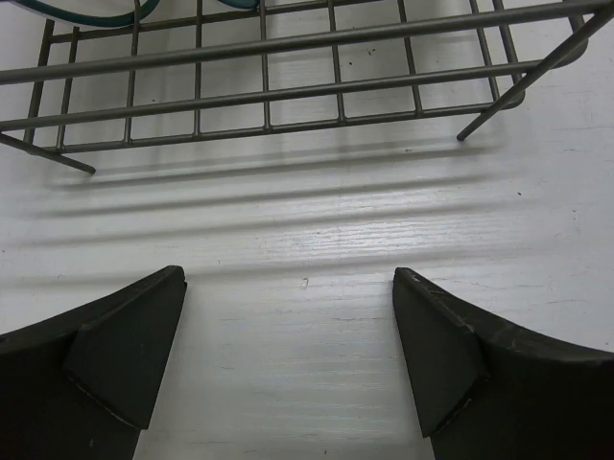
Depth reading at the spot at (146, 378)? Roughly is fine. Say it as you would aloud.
Twelve centimetres
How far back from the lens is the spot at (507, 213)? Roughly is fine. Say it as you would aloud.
Sixteen centimetres
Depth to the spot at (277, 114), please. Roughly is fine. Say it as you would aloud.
Eighteen centimetres
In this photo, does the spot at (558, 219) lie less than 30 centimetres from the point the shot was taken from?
Yes
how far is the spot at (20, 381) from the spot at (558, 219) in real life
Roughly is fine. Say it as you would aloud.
Eighteen centimetres
